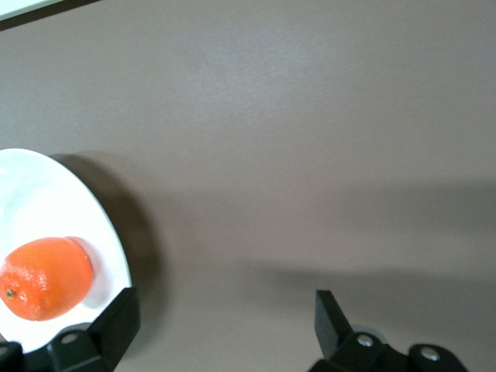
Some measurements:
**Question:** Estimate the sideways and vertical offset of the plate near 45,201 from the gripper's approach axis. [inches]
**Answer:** 7.5 in to the left / 1.2 in up.

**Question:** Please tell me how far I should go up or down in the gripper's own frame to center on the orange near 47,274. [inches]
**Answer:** 1.0 in down.

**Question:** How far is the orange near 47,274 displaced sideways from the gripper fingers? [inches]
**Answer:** 6.4 in to the left.

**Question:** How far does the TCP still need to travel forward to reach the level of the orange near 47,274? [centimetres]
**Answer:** 9.0 cm.

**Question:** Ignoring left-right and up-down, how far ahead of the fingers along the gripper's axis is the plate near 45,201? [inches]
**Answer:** 5.4 in.

